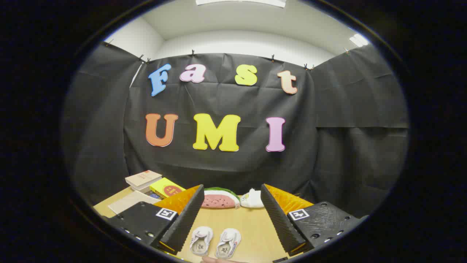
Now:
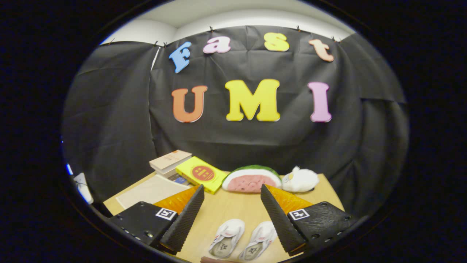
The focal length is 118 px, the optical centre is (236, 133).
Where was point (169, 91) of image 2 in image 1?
[143, 113]
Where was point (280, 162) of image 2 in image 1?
[238, 185]
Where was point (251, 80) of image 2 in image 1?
[217, 114]
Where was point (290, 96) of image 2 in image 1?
[249, 129]
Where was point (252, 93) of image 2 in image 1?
[216, 127]
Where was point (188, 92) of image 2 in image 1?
[160, 118]
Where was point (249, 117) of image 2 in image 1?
[213, 147]
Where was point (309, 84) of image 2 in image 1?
[267, 119]
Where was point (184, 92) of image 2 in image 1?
[157, 118]
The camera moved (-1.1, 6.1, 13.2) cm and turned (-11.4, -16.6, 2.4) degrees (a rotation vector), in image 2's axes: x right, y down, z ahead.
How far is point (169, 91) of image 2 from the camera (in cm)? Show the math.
Match in image 1: (143, 113)
Lens distortion: too large to triangulate
Estimated depth ≈ 83.6 cm
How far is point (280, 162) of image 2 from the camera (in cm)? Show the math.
Match in image 1: (238, 185)
Lens distortion: too large to triangulate
Estimated depth ≈ 72.6 cm
